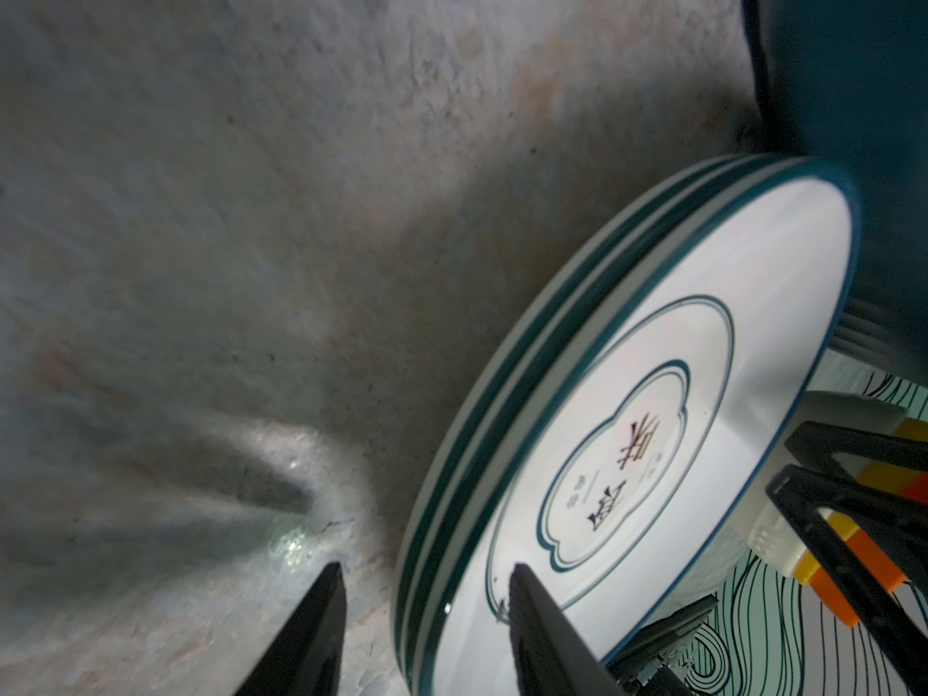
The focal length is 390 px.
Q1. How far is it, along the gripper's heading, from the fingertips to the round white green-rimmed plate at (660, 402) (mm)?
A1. ~57 millimeters.

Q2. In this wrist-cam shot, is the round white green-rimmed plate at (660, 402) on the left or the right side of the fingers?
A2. Right.

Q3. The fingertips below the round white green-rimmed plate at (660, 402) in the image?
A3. Yes.

